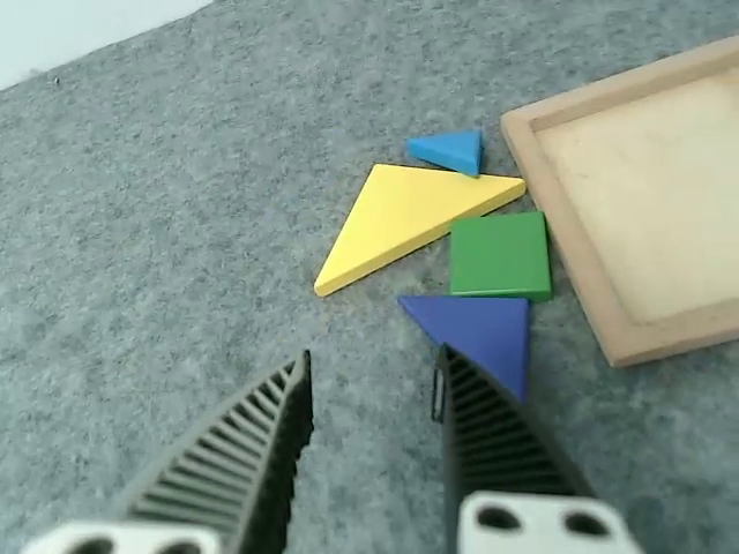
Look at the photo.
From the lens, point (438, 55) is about 9.9 inches away.
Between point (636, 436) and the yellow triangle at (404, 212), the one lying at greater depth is the yellow triangle at (404, 212).
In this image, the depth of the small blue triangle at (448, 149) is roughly 8.3 inches.
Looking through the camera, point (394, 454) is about 6.6 inches away.
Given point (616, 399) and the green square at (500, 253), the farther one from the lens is the green square at (500, 253).
